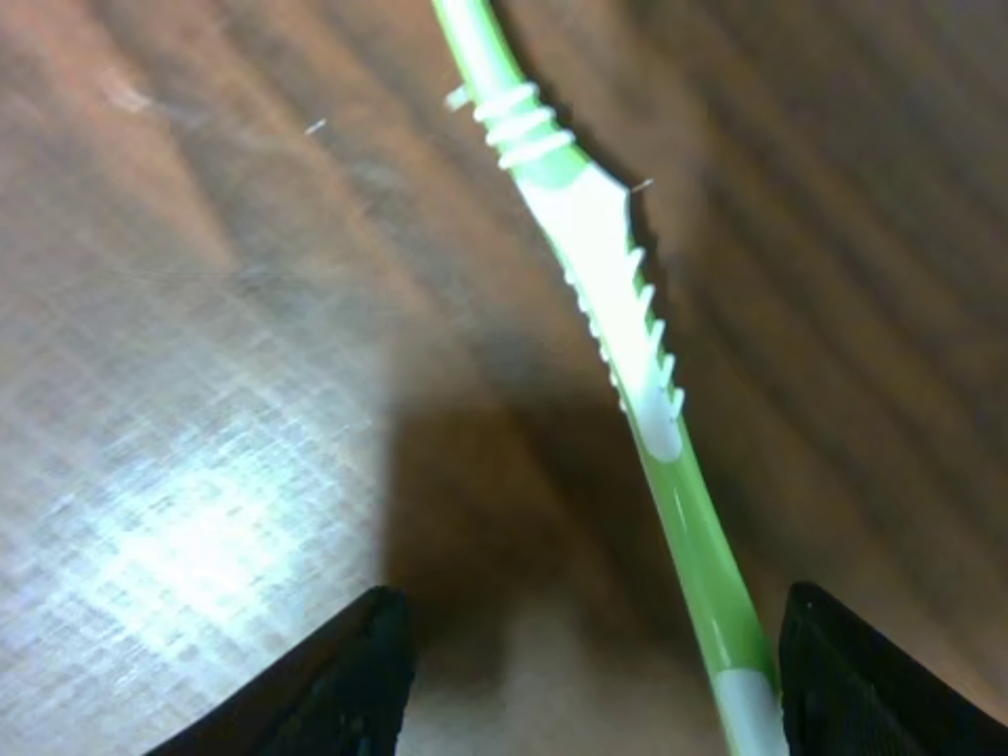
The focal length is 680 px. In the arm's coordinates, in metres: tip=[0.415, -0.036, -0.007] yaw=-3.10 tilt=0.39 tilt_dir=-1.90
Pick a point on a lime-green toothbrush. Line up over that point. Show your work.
Lime-green toothbrush: at (576, 198)
Going straight down, the gripper lands at: (566, 605)
Offset right in the picture ≈ 0.000 m
Offset up in the picture ≈ 0.059 m
Picture right, in the arm's axes = (cos(yaw), sin(yaw)) = (cos(-3.10), sin(-3.10)) = (-0.999, -0.042)
Picture up, in the arm's axes = (-sin(yaw), cos(yaw)) = (0.042, -0.999)
Move = offset right × picture right + offset up × picture up = 0.000 × (-0.999, -0.042) + 0.059 × (0.042, -0.999) = (0.002, -0.059) m
Goal = tip + move = (0.415, -0.036) + (0.002, -0.059) = (0.417, -0.095) m
Length of the move = √(0.002² + (-0.059)²) = 0.059 m
Lined up already (within 0.02 m)? 0.059 ≥ 0.02, so no
